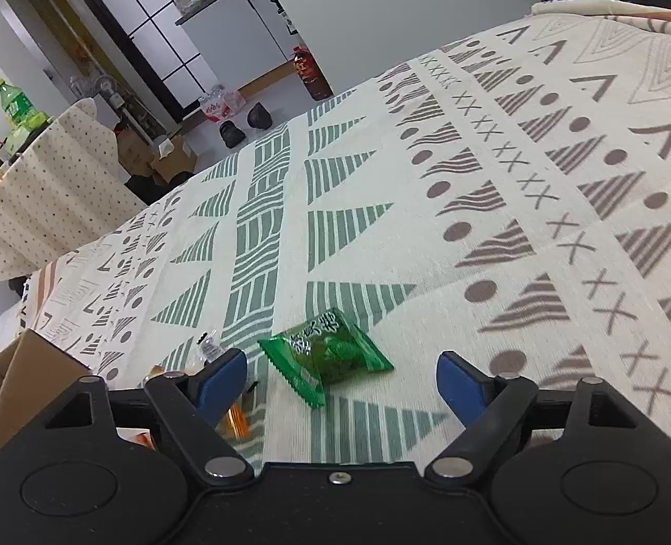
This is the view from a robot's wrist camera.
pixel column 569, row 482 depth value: 4.7 centimeters
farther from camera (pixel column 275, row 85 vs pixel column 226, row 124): Pixel column 275, row 85
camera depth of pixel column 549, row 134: 23.6 centimeters
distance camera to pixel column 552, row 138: 23.2 centimeters
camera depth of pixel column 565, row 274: 17.3 centimeters
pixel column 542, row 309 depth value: 17.0 centimeters
